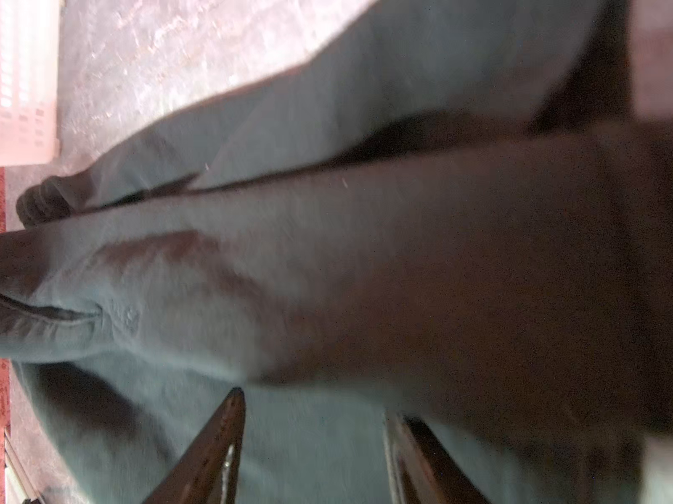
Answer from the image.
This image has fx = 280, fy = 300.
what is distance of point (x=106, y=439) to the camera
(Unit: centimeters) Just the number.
15.8
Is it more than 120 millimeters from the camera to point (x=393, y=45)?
No.
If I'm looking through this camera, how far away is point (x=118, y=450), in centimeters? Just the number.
15.5
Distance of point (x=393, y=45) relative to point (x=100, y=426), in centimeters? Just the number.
23.8
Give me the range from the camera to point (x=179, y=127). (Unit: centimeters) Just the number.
17.0
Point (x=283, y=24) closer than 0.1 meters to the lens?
No.
